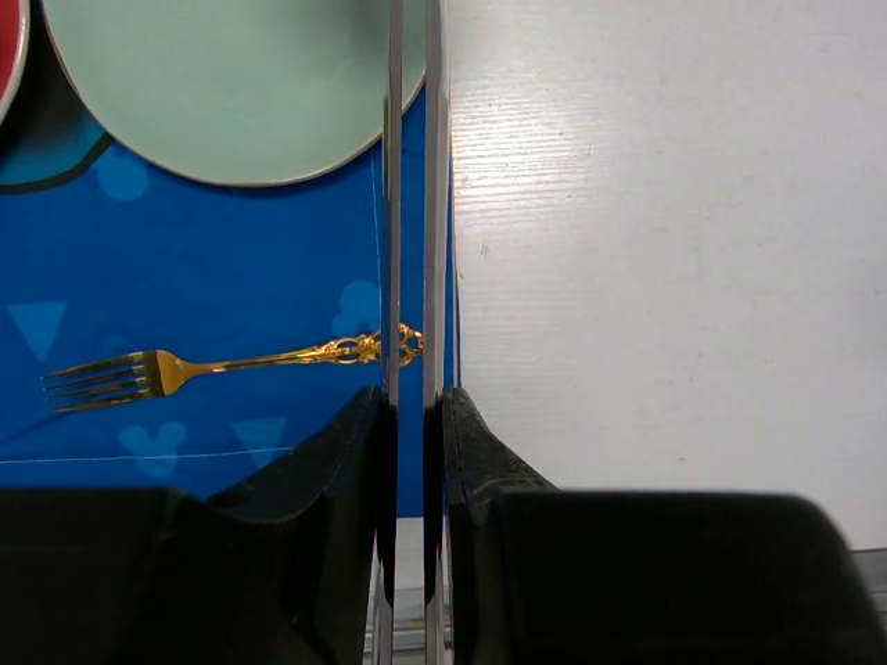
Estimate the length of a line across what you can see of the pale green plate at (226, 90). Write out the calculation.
Physical size ≈ 15.3 cm
Edge pixels: (78, 92), (384, 92)
Apparent size = 384 - 78 = 306 px
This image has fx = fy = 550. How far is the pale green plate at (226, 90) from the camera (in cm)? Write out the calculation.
Distance = focal length · physical size / apparent size = 550 · 15.3 / 306 = 27.5 cm
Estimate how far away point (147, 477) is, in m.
0.313
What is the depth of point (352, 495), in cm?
7.6
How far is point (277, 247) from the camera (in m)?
0.302
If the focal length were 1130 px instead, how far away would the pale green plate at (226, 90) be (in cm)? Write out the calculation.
Distance = focal length · physical size / apparent size = 1130 · 15.3 / 306 = 56.5 cm
